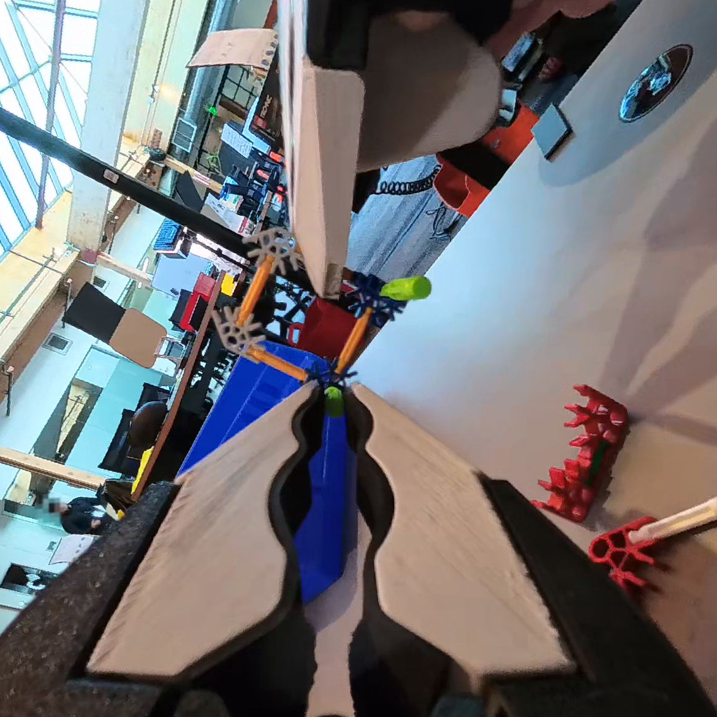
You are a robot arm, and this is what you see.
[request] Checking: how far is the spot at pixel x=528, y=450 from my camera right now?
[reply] 0.225 m
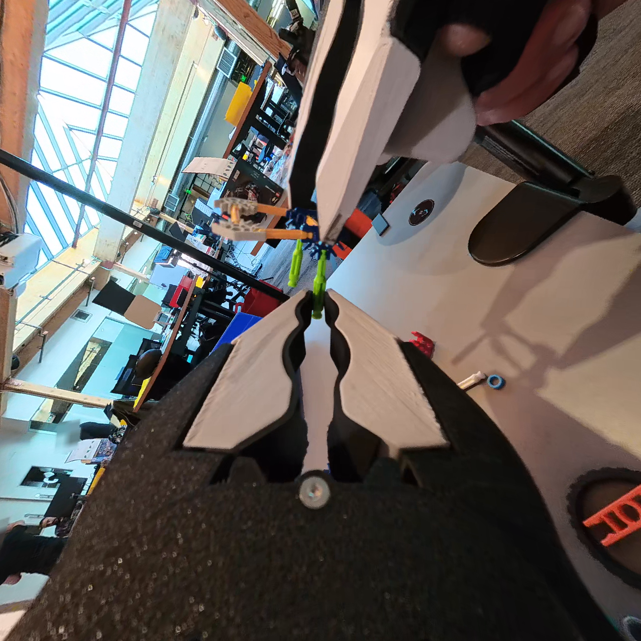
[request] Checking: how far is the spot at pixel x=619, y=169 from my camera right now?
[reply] 0.799 m
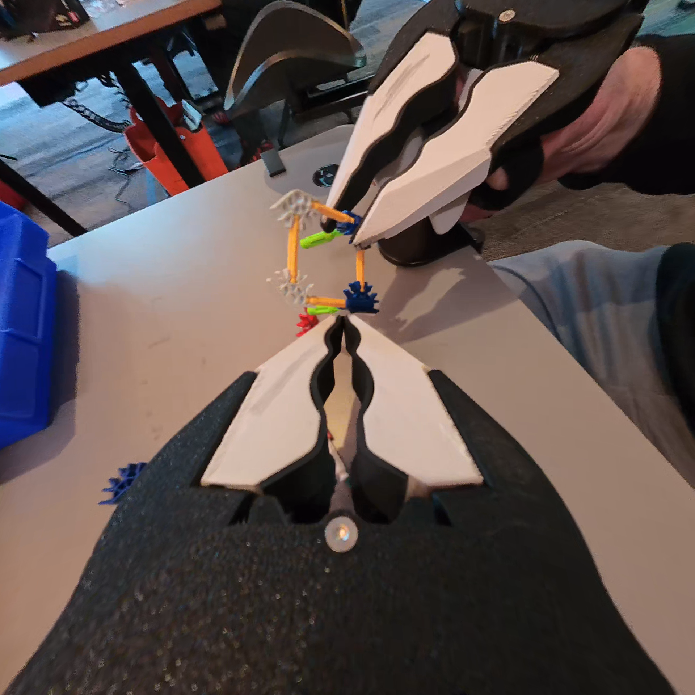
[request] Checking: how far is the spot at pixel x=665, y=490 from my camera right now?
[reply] 0.146 m
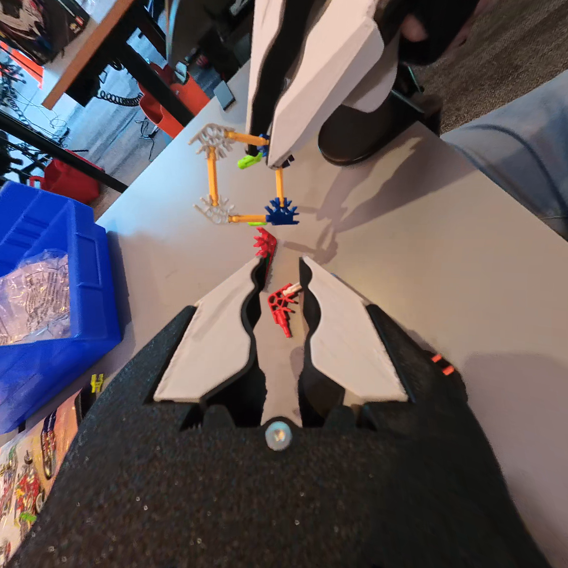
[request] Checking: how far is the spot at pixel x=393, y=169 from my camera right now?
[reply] 0.175 m
